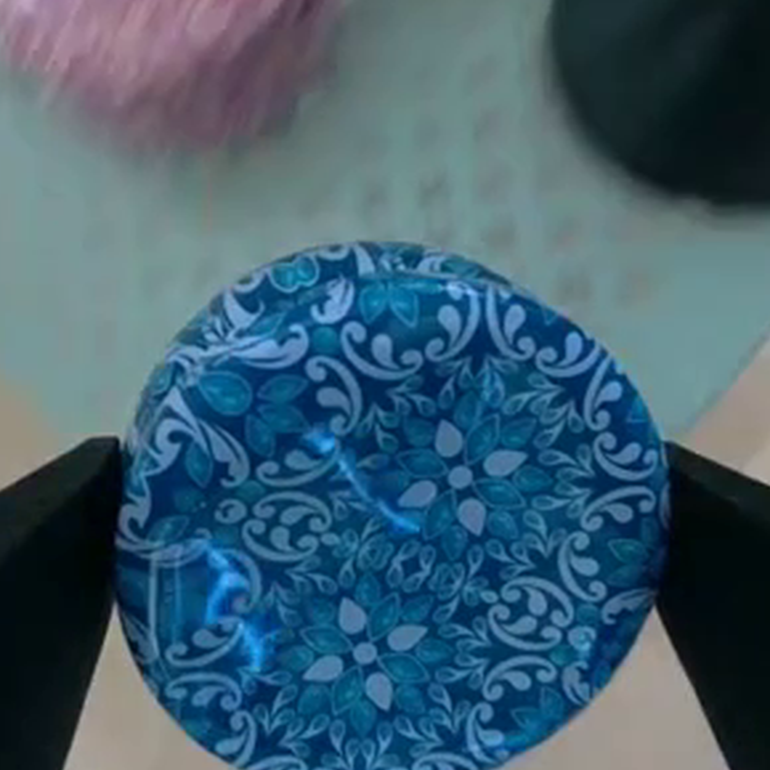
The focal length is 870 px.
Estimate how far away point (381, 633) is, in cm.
9.0
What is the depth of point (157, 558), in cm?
8.7
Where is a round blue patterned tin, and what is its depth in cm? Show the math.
Location: (391, 513)
Edge pixels: (124, 497), (668, 548)
Size in pixels = sqrt((668 - 124)**2 + (548 - 497)**2) = 546 px
True size ~ 5.9 cm
Distance = focal length * true size / size in pixels = 870 * 5.9 / 546 = 9.4 cm
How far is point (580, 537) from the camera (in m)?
0.090
